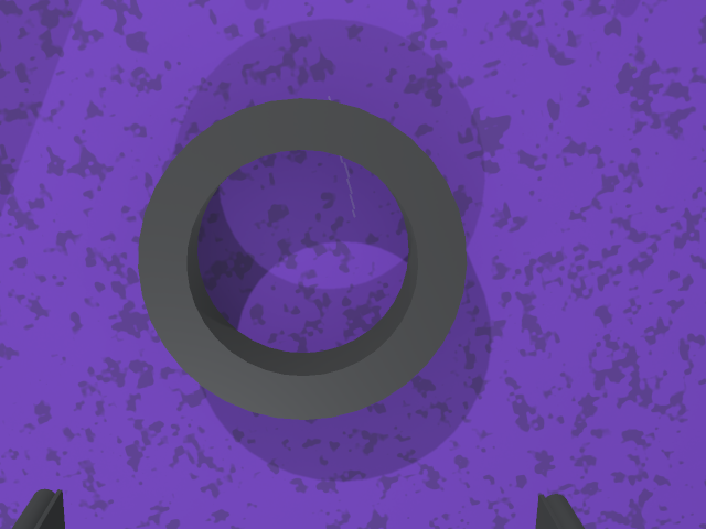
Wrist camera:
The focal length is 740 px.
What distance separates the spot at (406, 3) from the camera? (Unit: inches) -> 9.8 inches
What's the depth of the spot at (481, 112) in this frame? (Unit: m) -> 0.259 metres
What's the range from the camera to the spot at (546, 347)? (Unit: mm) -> 279 millimetres
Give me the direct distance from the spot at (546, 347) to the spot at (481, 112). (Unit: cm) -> 9.0 centimetres
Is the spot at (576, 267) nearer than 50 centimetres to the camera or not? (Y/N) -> Y
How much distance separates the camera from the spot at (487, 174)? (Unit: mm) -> 264 millimetres
